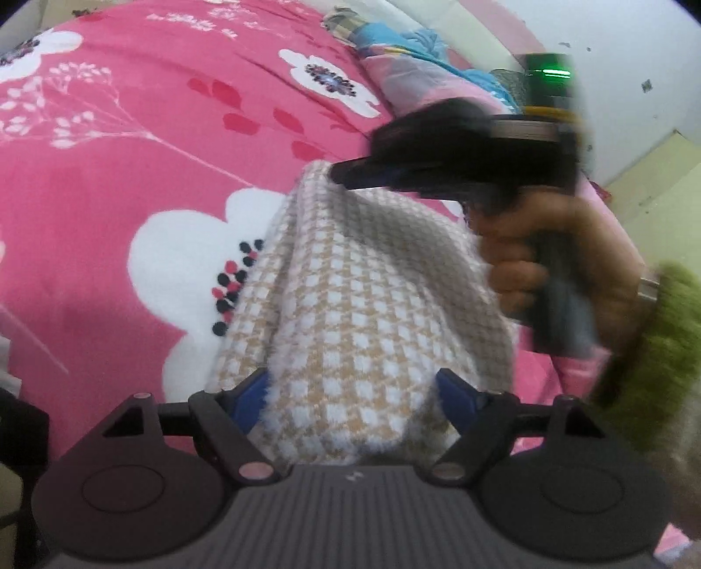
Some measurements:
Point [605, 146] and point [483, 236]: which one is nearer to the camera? point [483, 236]
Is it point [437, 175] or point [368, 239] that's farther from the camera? point [368, 239]
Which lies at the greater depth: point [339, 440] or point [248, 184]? point [248, 184]
